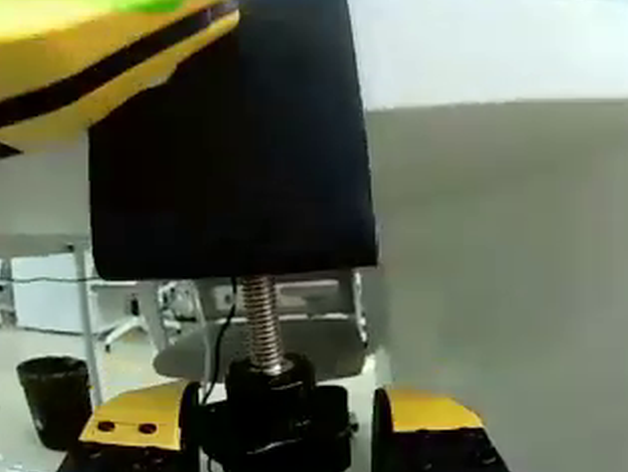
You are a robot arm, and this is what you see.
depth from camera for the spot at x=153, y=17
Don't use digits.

forty-five millimetres

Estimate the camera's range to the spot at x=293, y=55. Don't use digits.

sixty-four millimetres

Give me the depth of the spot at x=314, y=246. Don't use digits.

sixty-six millimetres

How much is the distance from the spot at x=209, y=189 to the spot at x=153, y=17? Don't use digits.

twenty-nine millimetres

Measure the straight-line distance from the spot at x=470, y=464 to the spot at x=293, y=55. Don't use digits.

eighty-three millimetres

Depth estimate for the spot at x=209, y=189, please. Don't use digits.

sixty-six millimetres

